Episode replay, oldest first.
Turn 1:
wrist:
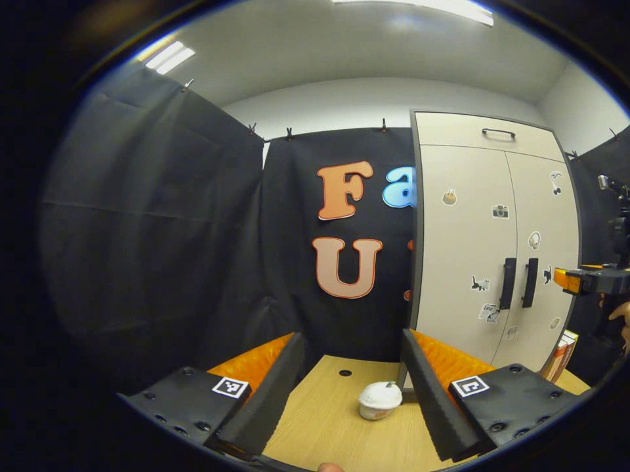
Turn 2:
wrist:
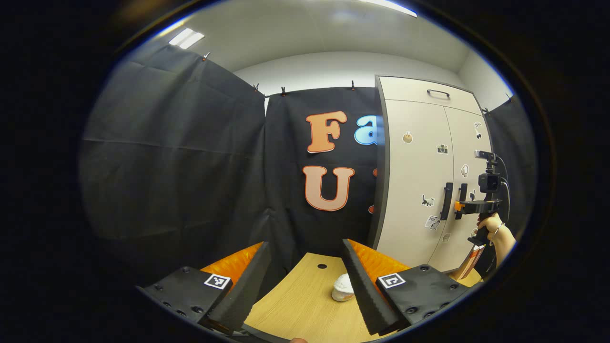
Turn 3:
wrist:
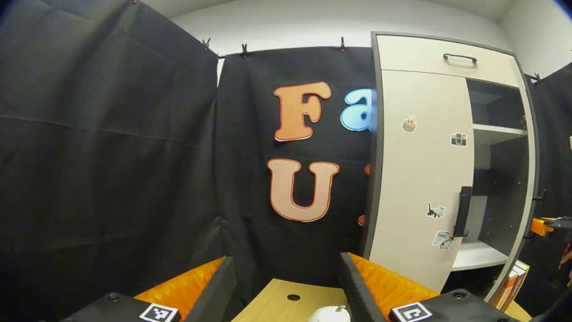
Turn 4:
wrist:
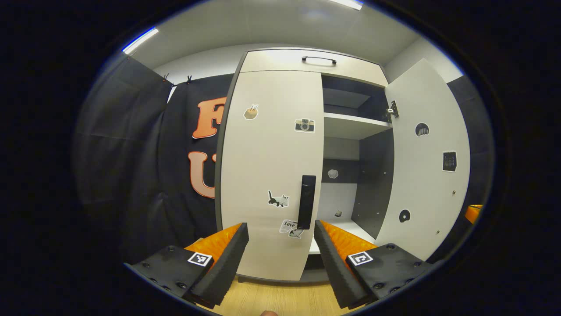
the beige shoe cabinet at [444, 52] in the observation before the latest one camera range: 47.6 centimeters
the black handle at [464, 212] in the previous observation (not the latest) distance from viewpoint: 40.8 centimeters
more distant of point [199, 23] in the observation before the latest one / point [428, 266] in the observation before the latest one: Point [199, 23] in the observation before the latest one
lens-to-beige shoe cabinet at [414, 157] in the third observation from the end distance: 43.1 centimeters
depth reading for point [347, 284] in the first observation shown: 100.5 centimeters
